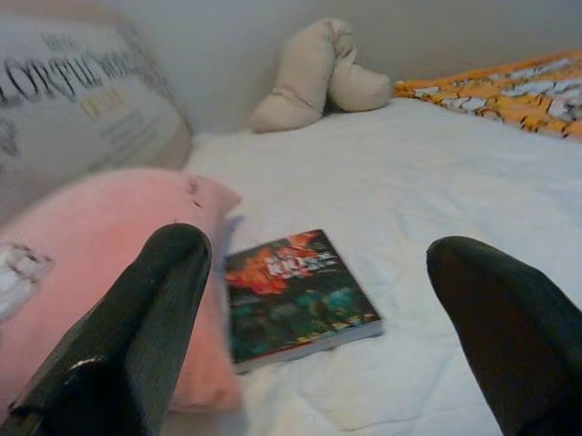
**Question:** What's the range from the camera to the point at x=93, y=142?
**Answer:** The camera is 0.646 m from the point at x=93, y=142.

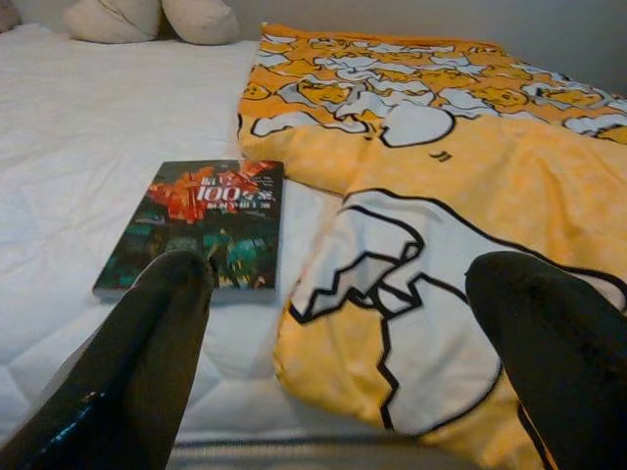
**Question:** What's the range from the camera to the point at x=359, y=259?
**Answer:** The camera is 0.320 m from the point at x=359, y=259.

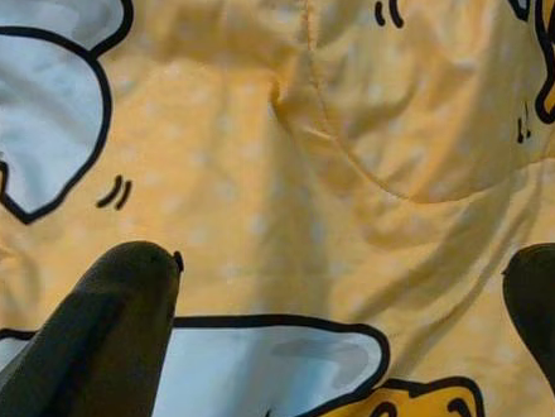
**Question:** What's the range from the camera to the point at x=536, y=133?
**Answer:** The camera is 0.308 m from the point at x=536, y=133.

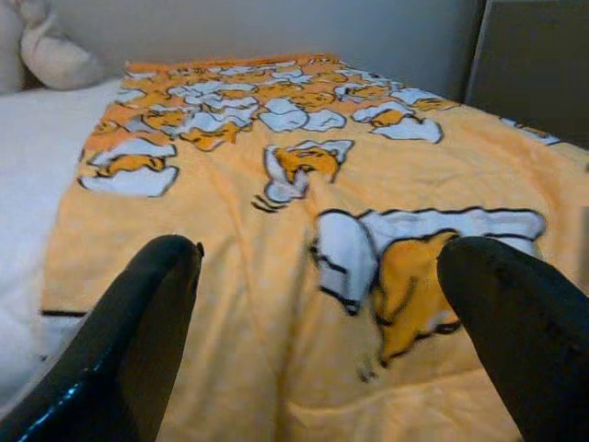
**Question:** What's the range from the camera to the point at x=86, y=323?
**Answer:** The camera is 0.065 m from the point at x=86, y=323.

